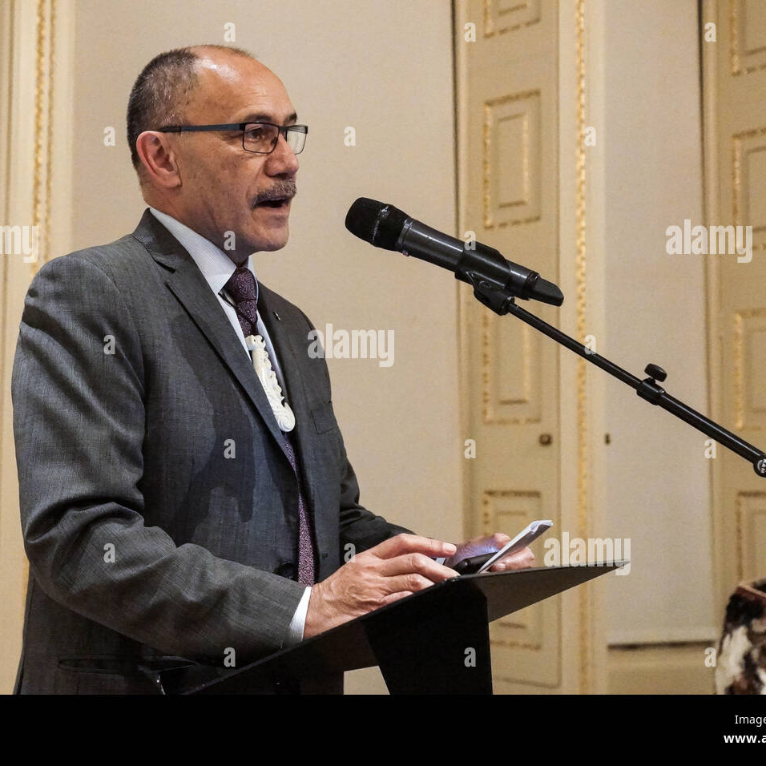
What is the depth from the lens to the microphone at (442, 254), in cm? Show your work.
Edge pixels: (347, 211), (563, 302)
Actual span across the line of sight ≈ 36.1 cm
Span in pixels = √((563 − 347)² + (302 − 211)²) = 234 px
Focal length ≈ 1100 px
Depth = focal length × actual span / span in pixels = 1100 × 36.1 / 234 = 169.7 cm
